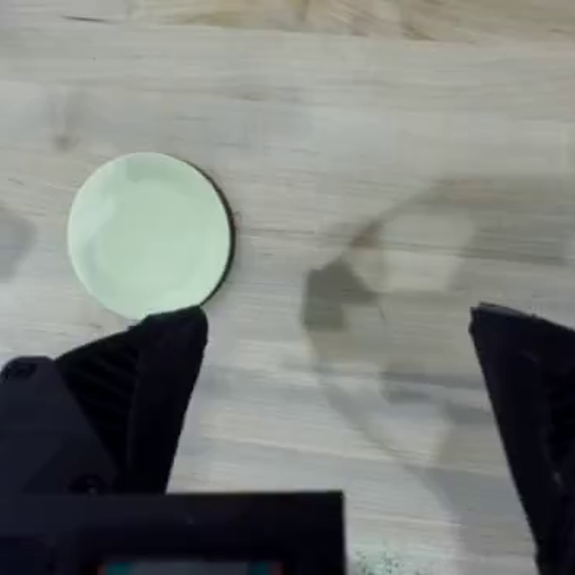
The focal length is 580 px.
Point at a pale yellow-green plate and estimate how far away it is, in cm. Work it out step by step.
Pixel: (152, 241)
Opposite edges: (68, 252), (227, 214)
Span in the image = √((227 − 68)² + (252 − 214)²) = 163 px
Actual span ≈ 11.8 cm
Depth = focal length × actual span / span in the image = 580 × 11.8 / 163 = 42.0 cm
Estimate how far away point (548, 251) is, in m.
0.379
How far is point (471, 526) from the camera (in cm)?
39.9
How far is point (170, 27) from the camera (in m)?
0.392
